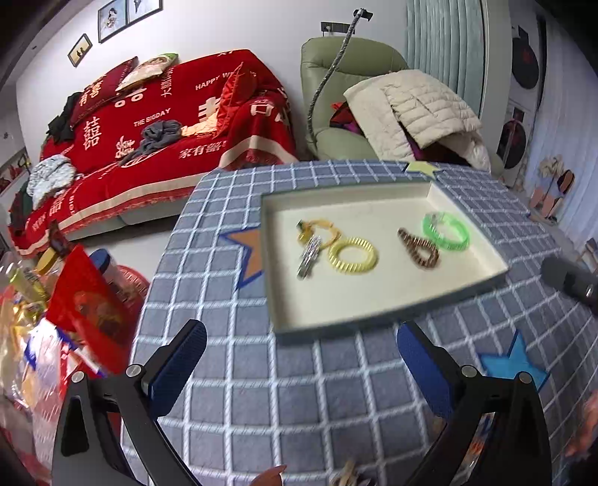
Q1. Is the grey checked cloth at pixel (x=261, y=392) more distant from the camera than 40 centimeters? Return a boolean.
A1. false

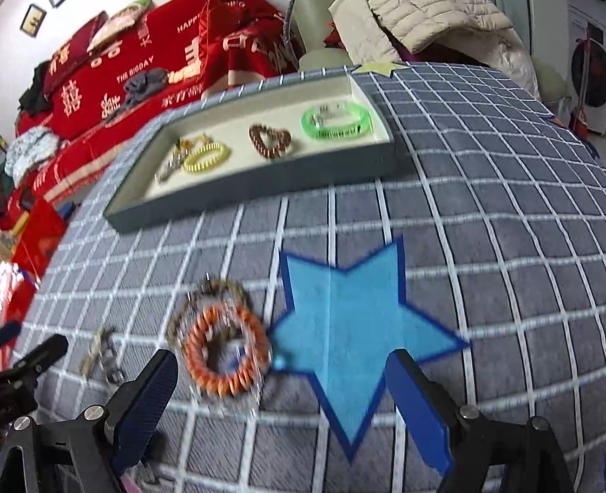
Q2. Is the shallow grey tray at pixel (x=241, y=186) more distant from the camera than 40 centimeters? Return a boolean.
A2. false

